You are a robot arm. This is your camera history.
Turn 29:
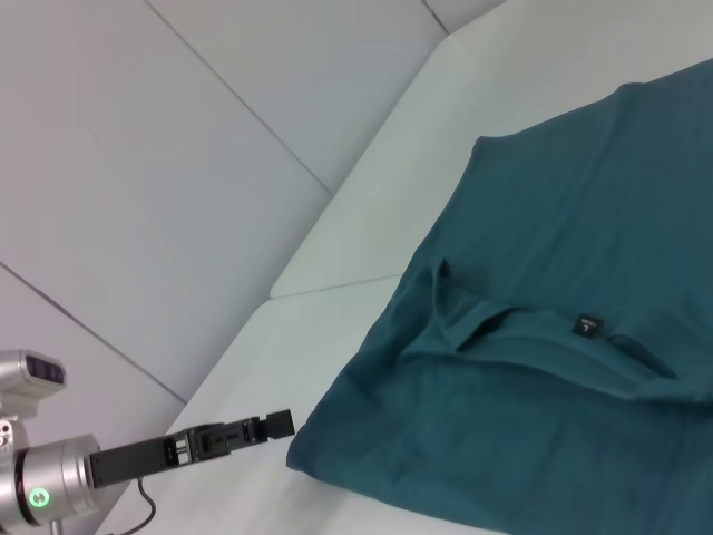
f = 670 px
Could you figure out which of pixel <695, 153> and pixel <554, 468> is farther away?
pixel <695, 153>
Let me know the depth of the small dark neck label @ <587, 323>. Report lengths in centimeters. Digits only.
43.4
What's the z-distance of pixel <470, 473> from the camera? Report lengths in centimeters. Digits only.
42.7
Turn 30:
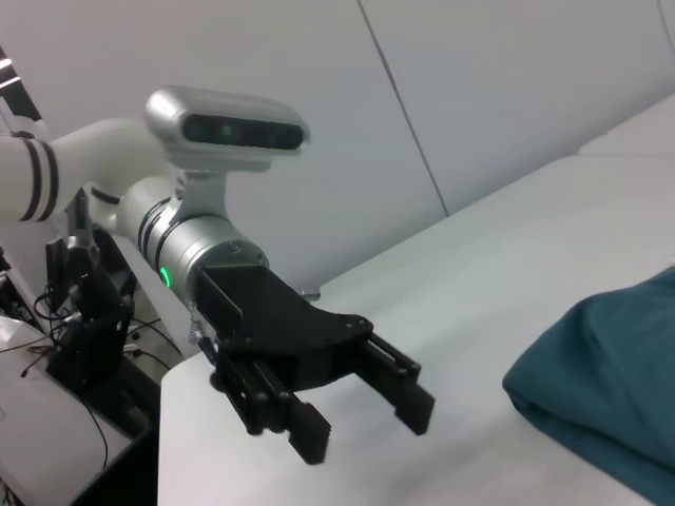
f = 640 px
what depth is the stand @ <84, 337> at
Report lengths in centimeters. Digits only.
156.7
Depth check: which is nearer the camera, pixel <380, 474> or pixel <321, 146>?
pixel <380, 474>
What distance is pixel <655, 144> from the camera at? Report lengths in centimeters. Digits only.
74.5
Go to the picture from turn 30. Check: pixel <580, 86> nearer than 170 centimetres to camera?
Yes.
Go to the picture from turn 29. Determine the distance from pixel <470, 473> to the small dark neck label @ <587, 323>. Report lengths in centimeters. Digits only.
12.1
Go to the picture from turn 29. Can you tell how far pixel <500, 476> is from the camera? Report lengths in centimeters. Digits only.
40.7
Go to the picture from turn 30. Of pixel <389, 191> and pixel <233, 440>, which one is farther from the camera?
pixel <389, 191>
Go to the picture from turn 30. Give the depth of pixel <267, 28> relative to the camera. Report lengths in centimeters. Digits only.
78.5
